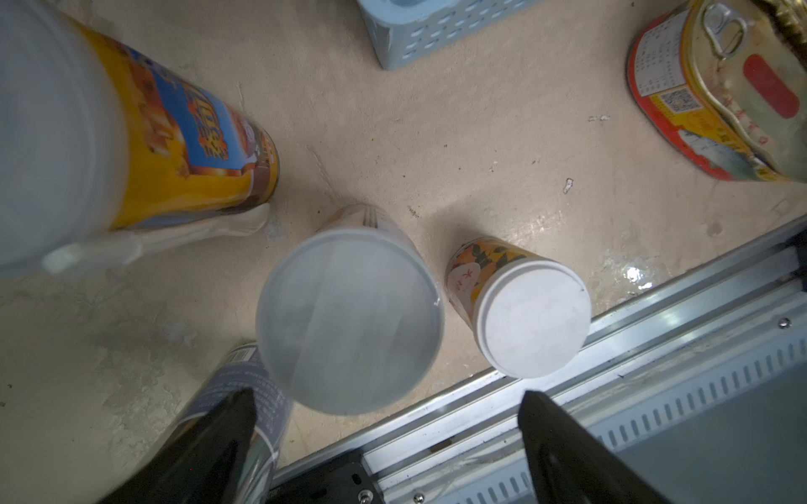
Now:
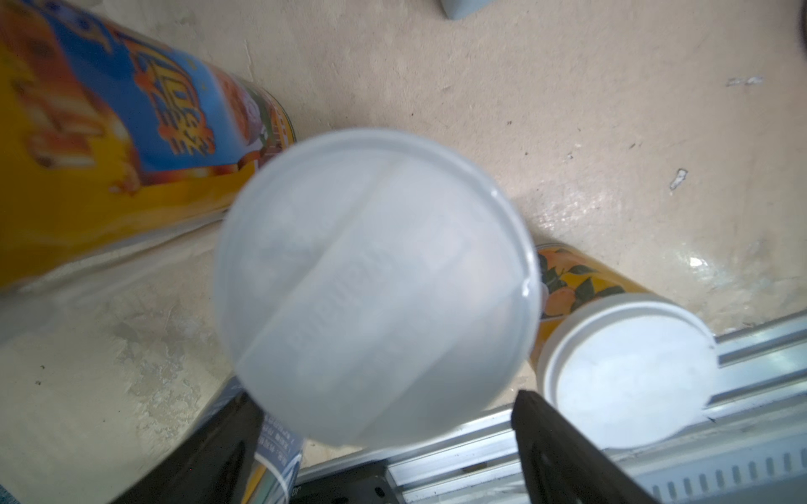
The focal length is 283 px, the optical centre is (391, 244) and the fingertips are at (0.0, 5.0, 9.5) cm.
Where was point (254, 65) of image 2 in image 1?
[245, 101]
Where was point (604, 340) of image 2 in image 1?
[513, 291]
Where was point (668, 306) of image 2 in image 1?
[552, 263]
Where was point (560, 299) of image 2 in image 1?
[487, 270]
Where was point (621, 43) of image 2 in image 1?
[516, 91]
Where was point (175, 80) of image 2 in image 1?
[206, 109]
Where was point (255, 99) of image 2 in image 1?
[251, 125]
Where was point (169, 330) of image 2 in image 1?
[153, 335]
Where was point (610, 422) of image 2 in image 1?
[526, 354]
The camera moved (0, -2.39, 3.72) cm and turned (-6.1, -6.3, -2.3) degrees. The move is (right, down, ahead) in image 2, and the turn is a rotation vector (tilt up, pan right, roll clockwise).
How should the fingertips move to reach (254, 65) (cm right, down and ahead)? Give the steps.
In image 1: (245, 101)
Lens distortion: small
With the camera's turn undone = (245, 101) rotated by (6.1, 6.3, 2.3) degrees = (281, 64)
Shift in x = 281 − 254 = 27 px
Pixels from centre = 281 − 391 = -110 px
Depth = (focal length × move right − pixels from centre × move ahead) / shift = (283 × 0 − (-110) × 3.72) / 27 = (0 − (-409.2)) / 27 = 409.2 / 27 = 15.2 cm
Right of the camera ≈ -7.3 cm
Down from the camera ≈ -9.1 cm
From the fingertips = (right, down, depth) − fingertips = (-7.3, -9.1, 15.2) − (0.0, 5.0, 9.5) = (-7.3, -14.1, 5.7) cm
If I closed now, would that point be between the fingertips? no
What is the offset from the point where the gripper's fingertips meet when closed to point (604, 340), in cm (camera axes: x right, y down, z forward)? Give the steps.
In image 1: (513, 291)
Lens distortion: small
With the camera's turn undone = (513, 291) rotated by (6.1, 6.3, 2.3) degrees = (548, 268)
Shift in y = 268 − 340 = -72 px
Pixels from centre = 268 − 244 = 24 px
Depth = (focal length × move down − pixels from centre × move ahead) / shift = (283 × (-2.39) − 24 × 3.72) / (-72) = (-676.37 − 89.28) / (-72) = -765.65 / (-72) = 10.6 cm
Right of the camera ≈ 8.0 cm
Down from the camera ≈ 3.4 cm
From the fingertips = (right, down, depth) − fingertips = (8.0, 3.4, 10.6) − (0.0, 5.0, 9.5) = (8.0, -1.6, 1.1) cm
If I closed now, would that point be between the fingertips? no
